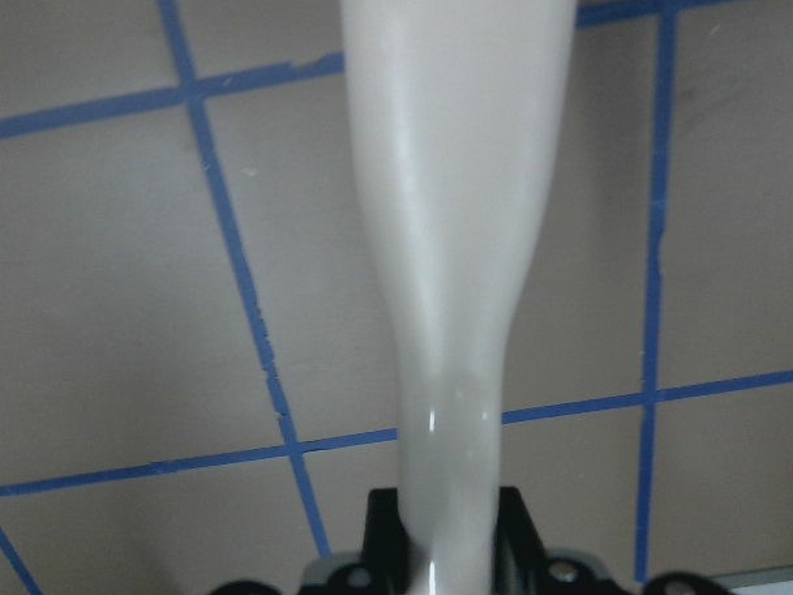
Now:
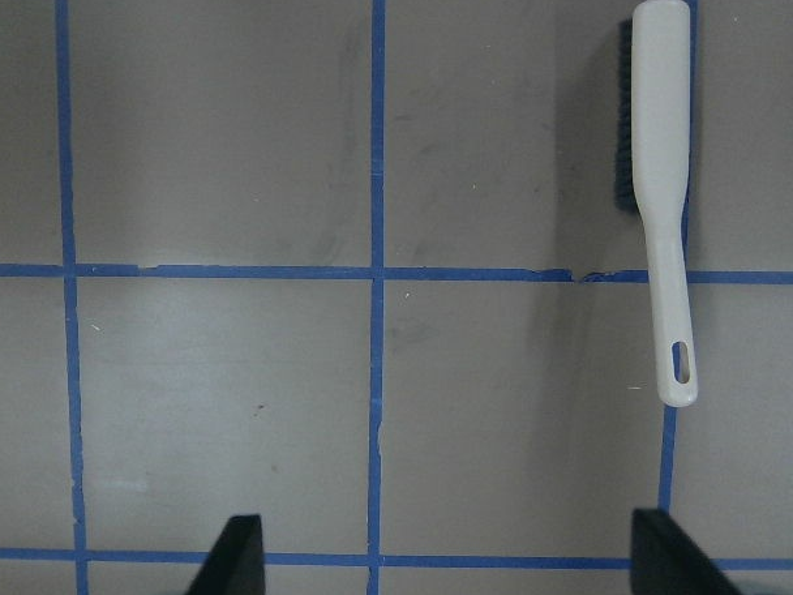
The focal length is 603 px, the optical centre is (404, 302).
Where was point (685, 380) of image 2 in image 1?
out of view
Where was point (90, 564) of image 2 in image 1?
[306, 456]
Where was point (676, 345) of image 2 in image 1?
out of view
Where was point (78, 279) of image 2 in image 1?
[208, 103]
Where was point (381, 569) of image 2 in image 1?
[658, 405]
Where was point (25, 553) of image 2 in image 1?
[228, 458]
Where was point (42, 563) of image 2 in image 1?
[251, 464]
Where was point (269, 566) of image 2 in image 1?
[523, 424]
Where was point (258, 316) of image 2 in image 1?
hidden
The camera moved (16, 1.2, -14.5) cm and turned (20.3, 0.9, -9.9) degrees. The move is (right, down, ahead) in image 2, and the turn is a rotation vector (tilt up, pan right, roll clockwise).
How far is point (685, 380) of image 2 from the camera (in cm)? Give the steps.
Match in image 1: out of view, so can't triangulate
Depth by eye ≈ 40.0 cm
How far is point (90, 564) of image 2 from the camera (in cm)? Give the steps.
Match in image 1: (306, 456)
Lens distortion: small
Corrected for the turn = (306, 456) rotated by (-20.3, -0.9, 9.9) degrees = (229, 693)
Shift in x = 229 - 90 = 139 px
Pixels from centre = 229 - 404 = -175 px
Depth = (focal length * move right - pixels from centre * move ahead) / shift = (603 * 16 - (-175) * (-14.5)) / 139 = (9648 - 2537.5) / 139 = 7110.5 / 139 = 51.2 cm
